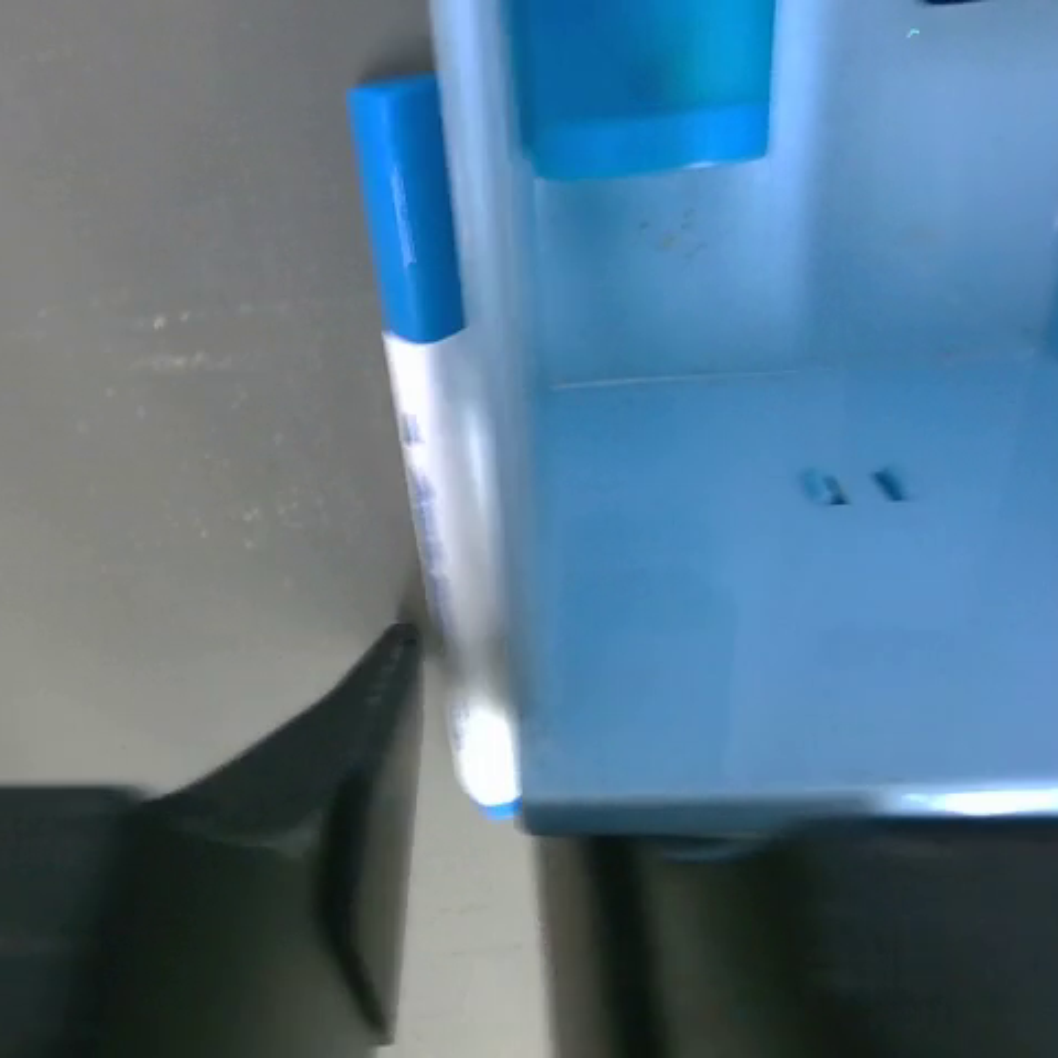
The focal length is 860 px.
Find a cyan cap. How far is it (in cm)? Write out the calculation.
Pixel: (395, 115)
Edge pixels: (390, 79), (427, 341)
Size in pixels = sqrt((427 - 390)^2 + (341 - 79)^2) = 265 px
Actual size: about 2.8 cm
Distance from the camera = focal length * actual size / size in pixels = 860 * 2.8 / 265 = 9.1 cm
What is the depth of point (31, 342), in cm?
12.2
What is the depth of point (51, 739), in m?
0.16
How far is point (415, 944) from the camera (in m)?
0.20
